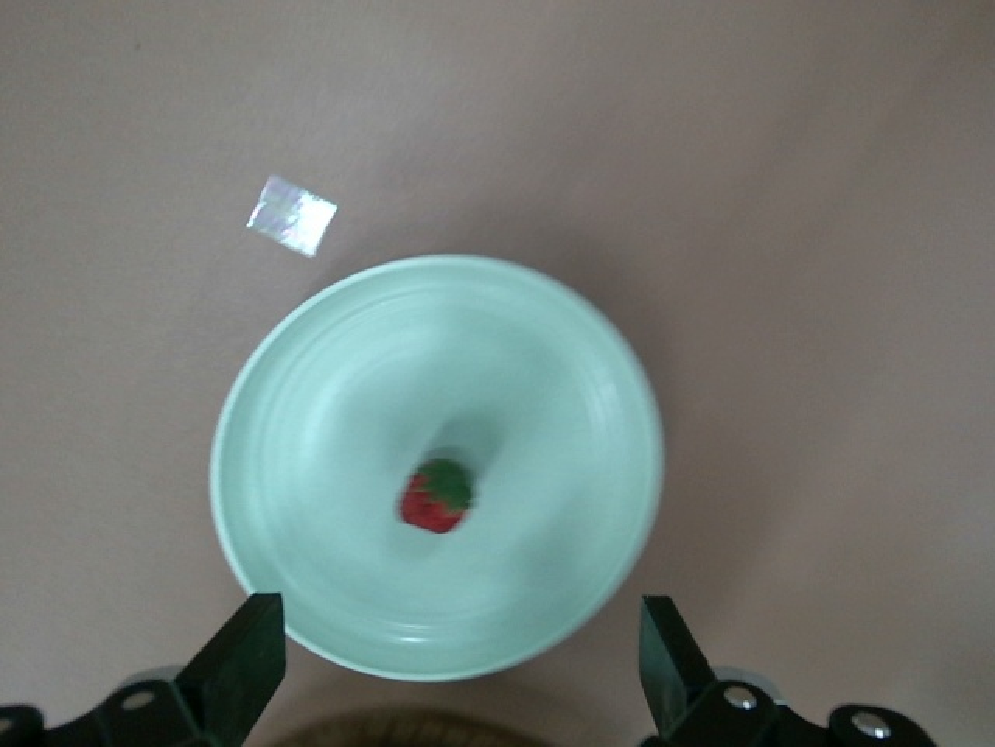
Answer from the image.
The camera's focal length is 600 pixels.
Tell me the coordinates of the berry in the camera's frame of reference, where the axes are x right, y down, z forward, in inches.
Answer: -1.1, 1.9, 10.3
